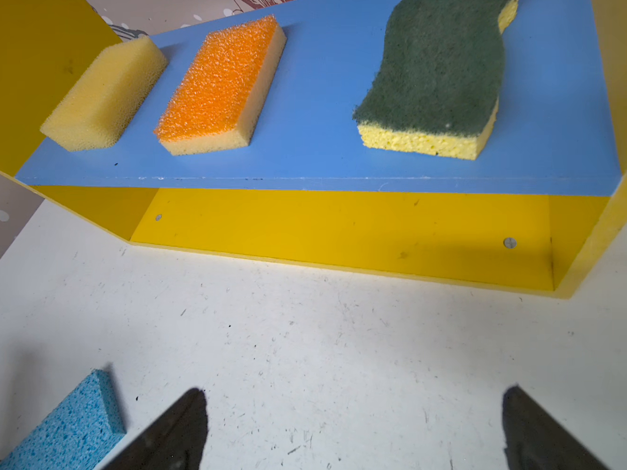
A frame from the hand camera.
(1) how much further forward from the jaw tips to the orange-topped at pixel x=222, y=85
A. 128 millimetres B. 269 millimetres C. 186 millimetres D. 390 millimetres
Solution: C.
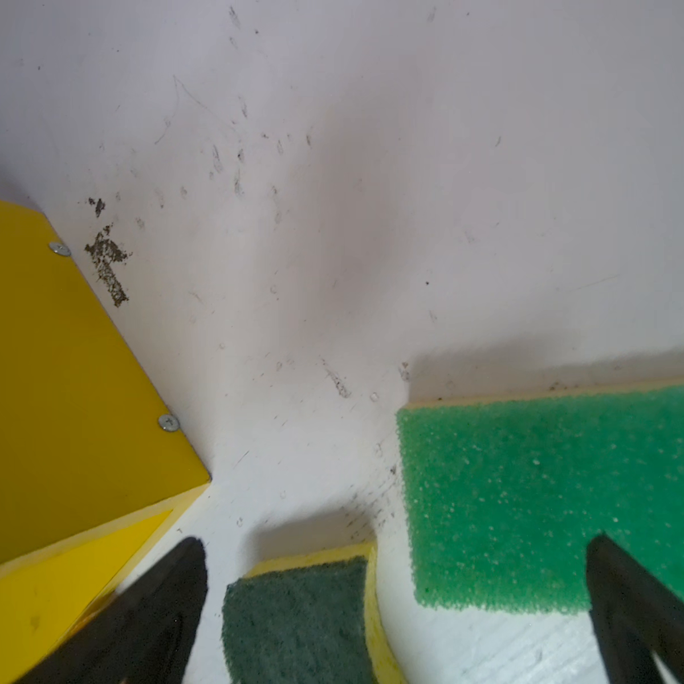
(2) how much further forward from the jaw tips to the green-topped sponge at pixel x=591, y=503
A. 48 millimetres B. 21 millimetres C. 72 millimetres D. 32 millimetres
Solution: D.
